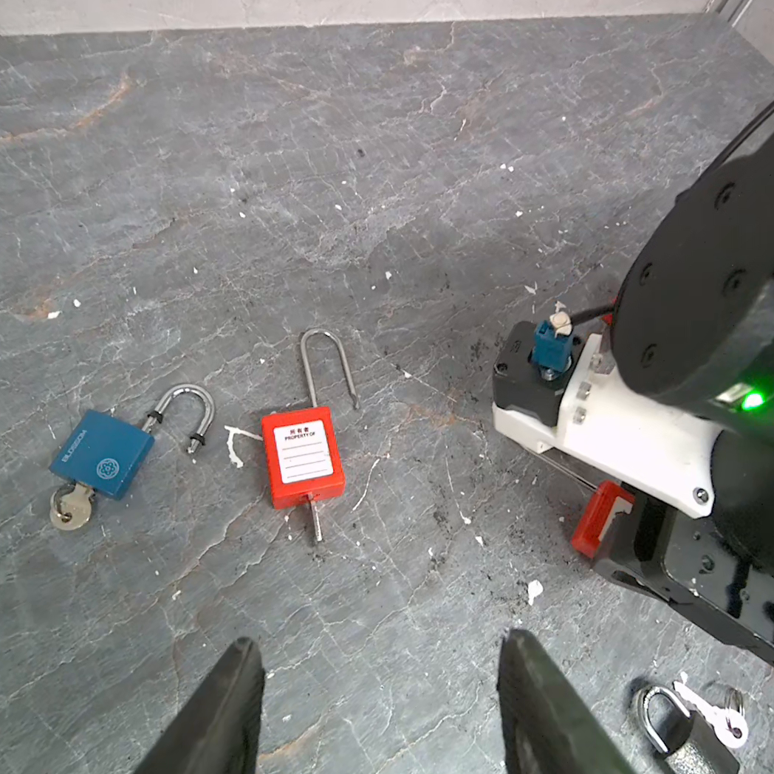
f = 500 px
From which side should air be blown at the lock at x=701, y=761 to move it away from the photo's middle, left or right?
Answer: Left.
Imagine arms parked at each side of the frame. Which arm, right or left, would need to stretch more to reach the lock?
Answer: Left.
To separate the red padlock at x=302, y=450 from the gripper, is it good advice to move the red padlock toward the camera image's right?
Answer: No.
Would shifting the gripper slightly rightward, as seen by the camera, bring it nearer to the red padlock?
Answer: No.
